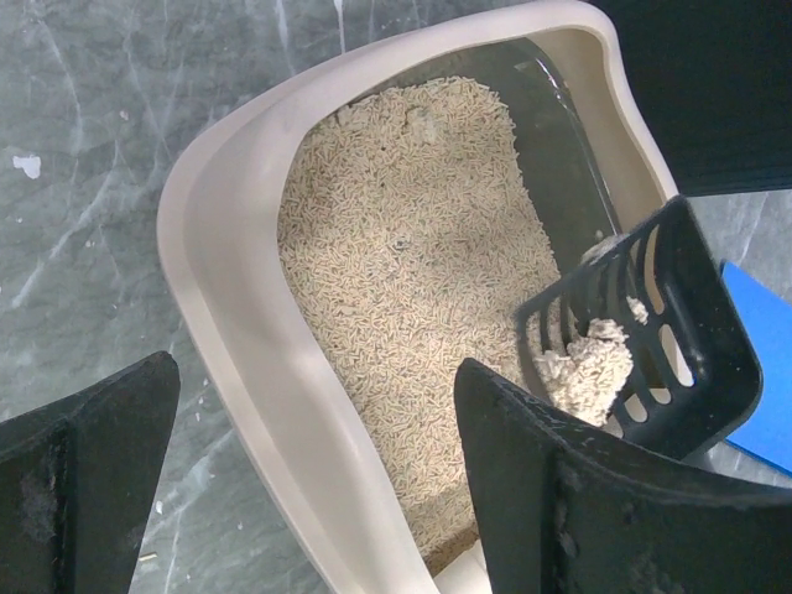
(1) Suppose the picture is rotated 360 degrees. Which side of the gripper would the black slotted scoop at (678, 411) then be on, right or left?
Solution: right
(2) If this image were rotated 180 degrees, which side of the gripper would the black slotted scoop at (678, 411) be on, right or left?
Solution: left
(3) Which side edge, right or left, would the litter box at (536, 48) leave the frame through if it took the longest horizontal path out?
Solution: left
